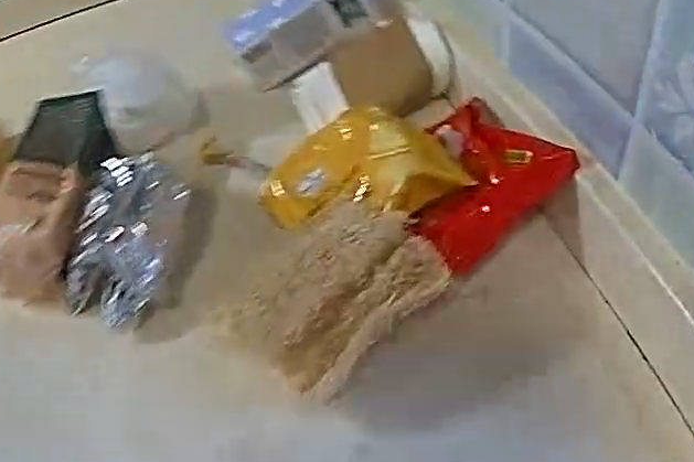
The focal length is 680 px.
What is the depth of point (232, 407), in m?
0.268
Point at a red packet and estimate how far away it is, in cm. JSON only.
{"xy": [503, 199], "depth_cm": 26.8}
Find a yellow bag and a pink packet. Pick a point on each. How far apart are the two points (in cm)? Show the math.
Yellow bag: at (360, 171), depth ≈ 28.4 cm
Pink packet: at (34, 226), depth ≈ 28.5 cm
Difference across the image ≈ 14.4 cm
Depth difference = 28.5 - 28.4 = 0.1 cm
Total distance = sqrt(difference across the image^2 + depth difference^2) = sqrt(14.4^2 + 0.1^2) = 14.4 cm
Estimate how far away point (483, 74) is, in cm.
31.6
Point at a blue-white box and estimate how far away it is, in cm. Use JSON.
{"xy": [299, 28], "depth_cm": 36.7}
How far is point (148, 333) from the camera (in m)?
0.296
